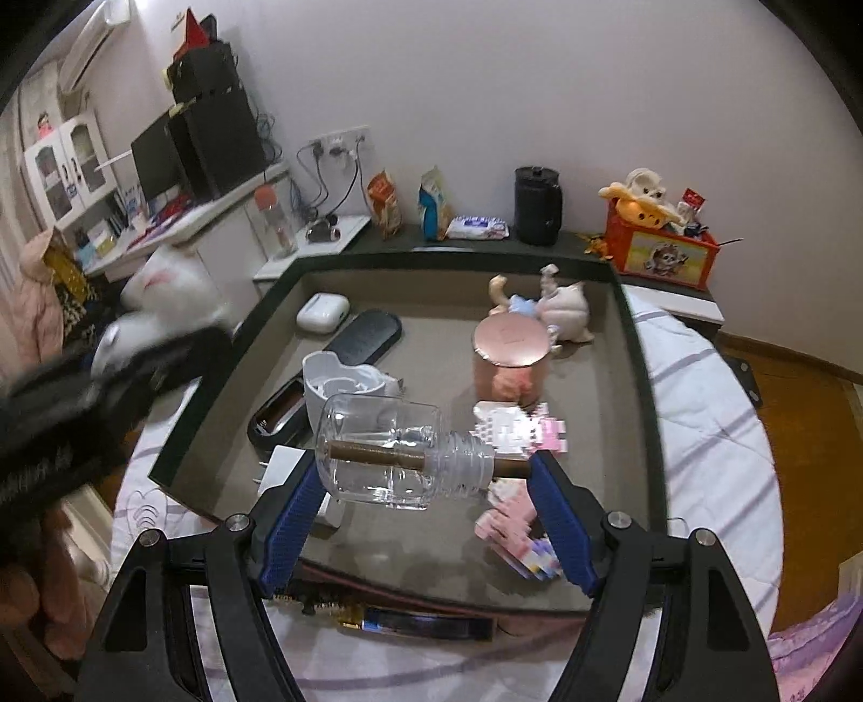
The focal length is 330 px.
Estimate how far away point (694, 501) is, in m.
0.14
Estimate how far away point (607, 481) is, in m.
0.17
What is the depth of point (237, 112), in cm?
73.8
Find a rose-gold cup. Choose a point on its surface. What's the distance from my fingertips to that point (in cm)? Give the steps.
Where the fingertips would meet: at (428, 462), depth ≈ 12.9 cm
Rose-gold cup: at (511, 344), depth ≈ 18.0 cm
Forward = object depth - fingertip depth = 18.0 - 12.9 = 5.1 cm
Right of the fingertips ≈ 4.6 cm
Down from the fingertips ≈ -5.0 cm
Distance = √(forward² + right² + down²) = √(5.1² + 4.6² + (-5.0)²) = 8.5 cm
